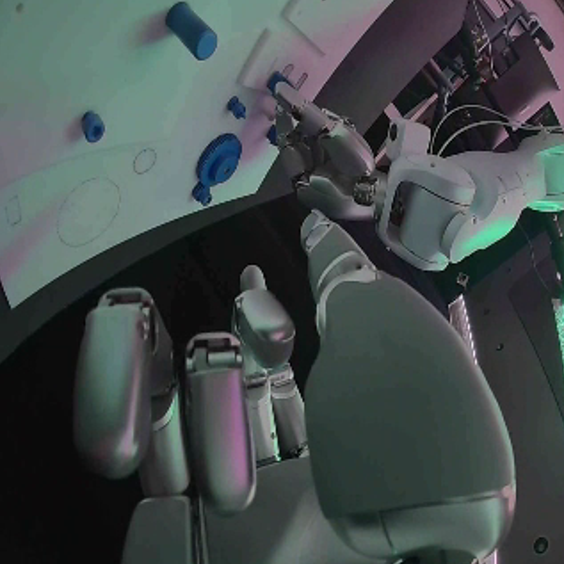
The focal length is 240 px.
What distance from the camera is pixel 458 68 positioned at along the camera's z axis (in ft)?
1.82

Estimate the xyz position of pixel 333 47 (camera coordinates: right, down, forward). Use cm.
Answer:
(5.6, -24.7, 25.6)

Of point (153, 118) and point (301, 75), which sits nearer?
point (153, 118)

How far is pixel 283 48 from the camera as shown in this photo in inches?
8.22

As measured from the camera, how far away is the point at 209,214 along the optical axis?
0.40 m

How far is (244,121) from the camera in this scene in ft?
0.90

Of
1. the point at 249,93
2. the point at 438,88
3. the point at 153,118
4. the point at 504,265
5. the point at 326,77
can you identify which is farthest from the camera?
the point at 504,265

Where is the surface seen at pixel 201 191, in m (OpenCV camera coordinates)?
(-0.102, -0.092, 0.294)

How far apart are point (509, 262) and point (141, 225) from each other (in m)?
3.17

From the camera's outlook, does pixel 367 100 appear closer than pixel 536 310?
Yes

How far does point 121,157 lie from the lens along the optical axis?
0.18m

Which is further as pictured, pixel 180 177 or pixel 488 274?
pixel 488 274

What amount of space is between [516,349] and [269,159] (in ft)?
6.70

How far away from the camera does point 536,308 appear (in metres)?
1.25

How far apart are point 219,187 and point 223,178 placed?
59 millimetres

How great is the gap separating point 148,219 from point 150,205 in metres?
0.02

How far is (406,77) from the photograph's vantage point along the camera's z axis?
51.6cm

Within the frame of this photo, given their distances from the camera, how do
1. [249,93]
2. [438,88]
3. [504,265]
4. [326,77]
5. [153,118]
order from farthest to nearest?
[504,265] > [438,88] > [326,77] > [249,93] > [153,118]

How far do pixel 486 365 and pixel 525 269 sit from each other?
1124mm

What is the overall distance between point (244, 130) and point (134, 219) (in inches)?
6.18

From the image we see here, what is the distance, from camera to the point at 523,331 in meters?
1.24

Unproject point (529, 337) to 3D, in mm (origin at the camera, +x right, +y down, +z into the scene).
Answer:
(1879, 286, 1176)

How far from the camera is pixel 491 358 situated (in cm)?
137.9
